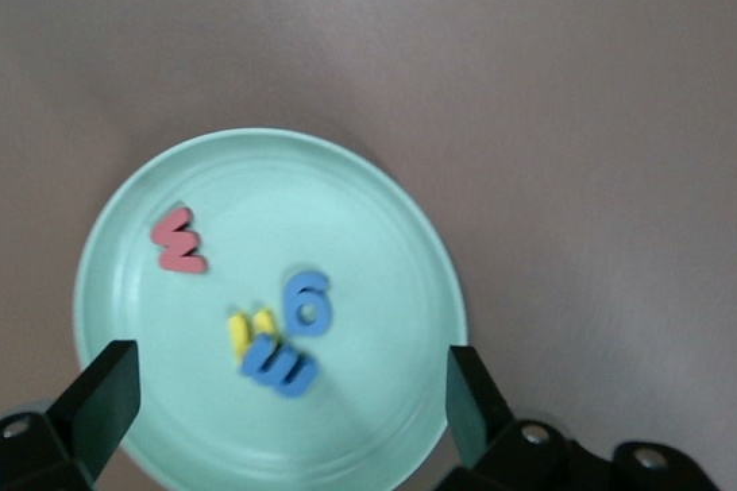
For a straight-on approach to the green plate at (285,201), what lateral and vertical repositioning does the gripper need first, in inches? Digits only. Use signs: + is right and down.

(-0.5, -1.5)

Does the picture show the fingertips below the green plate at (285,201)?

yes

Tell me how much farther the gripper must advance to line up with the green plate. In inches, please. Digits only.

4.5

